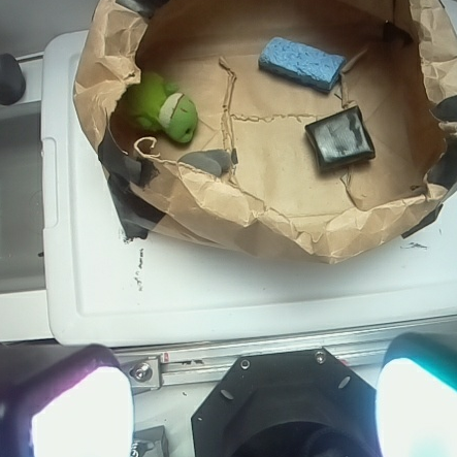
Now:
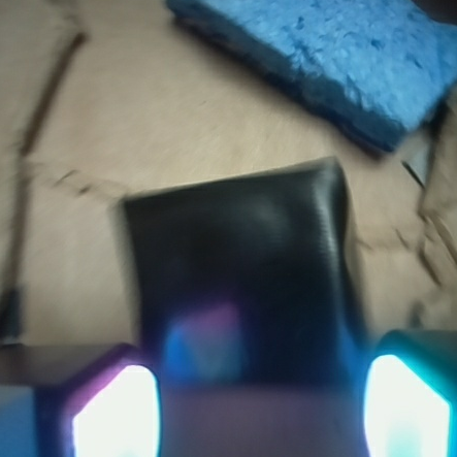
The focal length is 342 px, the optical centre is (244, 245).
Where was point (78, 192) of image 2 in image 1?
[245, 120]
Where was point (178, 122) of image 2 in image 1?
[268, 96]
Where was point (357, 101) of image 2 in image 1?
[315, 79]
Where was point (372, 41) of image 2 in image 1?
[316, 64]
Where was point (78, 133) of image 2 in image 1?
[241, 104]
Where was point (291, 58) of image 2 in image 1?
[297, 72]
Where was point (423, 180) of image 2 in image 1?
[340, 97]
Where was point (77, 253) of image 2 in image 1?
[248, 136]
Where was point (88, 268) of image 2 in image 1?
[252, 140]
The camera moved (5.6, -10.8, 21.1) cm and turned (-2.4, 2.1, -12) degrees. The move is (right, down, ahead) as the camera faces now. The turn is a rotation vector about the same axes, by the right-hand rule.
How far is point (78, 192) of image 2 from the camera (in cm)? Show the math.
Match in image 1: (245, 120)
Lens distortion: small
Without the rotation = (245, 120) rotated by (2.4, -2.1, 12) degrees = (260, 105)
Parallax in x = 260 - 78 = 182 px
Pixels from centre = 260 - 244 = 16 px
Depth = (focal length · move right - pixels from centre · move ahead) / parallax = (342 · 5.6 - 16 · 21.1) / 182 = (1915.2 - 337.6) / 182 = 1577.6 / 182 = 8.7 cm
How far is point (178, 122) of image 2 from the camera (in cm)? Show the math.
Match in image 1: (268, 96)
Lens distortion: small
Without the rotation = (268, 96) rotated by (2.4, -2.1, 12) degrees = (288, 86)
Parallax in x = 288 - 178 = 110 px
Pixels from centre = 288 - 244 = 44 px
Depth = (focal length · move right - pixels from centre · move ahead) / parallax = (342 · 5.6 - 44 · 21.1) / 110 = (1915.2 - 928.4) / 110 = 986.8 / 110 = 9.0 cm
